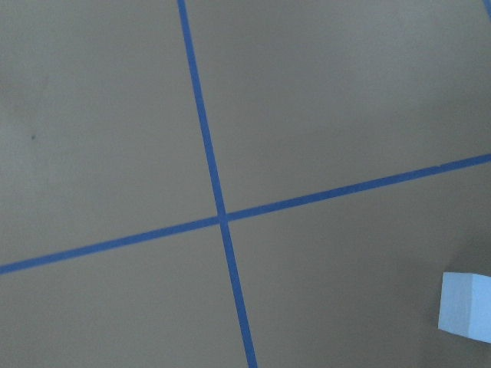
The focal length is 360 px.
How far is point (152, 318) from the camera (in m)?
0.409
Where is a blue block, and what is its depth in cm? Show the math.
Location: (466, 291)
Edges: (464, 336), (470, 274)
Size in the image = sqrt((470 - 464)**2 + (336 - 274)**2) = 62 px
Actual size ~ 6.1 cm
Depth = focal length * actual size / size in the image = 360 * 6.1 / 62 = 35.4 cm
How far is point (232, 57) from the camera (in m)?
0.471
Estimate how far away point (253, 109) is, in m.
0.456
